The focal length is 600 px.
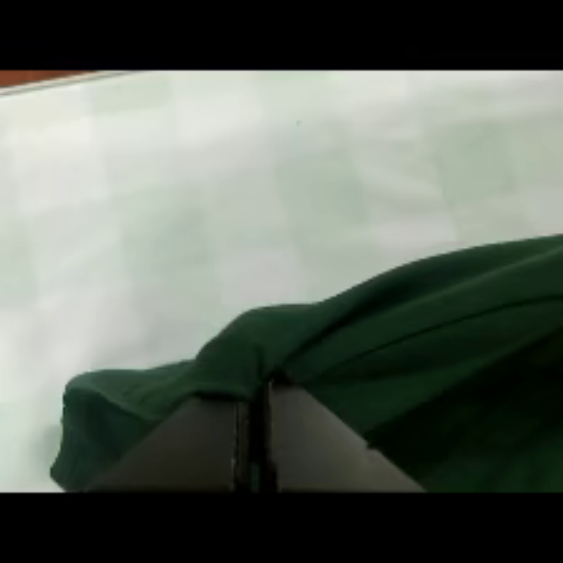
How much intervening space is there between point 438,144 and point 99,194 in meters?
0.164

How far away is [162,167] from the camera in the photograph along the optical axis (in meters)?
0.280

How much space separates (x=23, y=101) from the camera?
27.7cm

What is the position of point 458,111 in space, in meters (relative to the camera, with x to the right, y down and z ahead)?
(0.097, -0.089, 0.298)

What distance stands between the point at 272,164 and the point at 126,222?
7.3 cm

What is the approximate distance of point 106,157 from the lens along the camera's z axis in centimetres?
27.8

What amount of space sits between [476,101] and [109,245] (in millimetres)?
192

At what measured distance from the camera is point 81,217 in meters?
0.273

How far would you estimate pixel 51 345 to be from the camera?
264mm

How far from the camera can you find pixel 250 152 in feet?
0.936

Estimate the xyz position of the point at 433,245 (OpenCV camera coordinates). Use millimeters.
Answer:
(82, -22, 289)

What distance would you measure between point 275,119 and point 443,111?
0.084 metres

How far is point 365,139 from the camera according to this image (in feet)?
0.958

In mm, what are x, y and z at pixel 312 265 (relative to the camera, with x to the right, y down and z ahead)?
(23, -12, 282)

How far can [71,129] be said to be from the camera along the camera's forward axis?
278 millimetres

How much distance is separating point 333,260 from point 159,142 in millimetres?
98

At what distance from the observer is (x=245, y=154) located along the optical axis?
0.285 metres

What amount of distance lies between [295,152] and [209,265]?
0.068 m
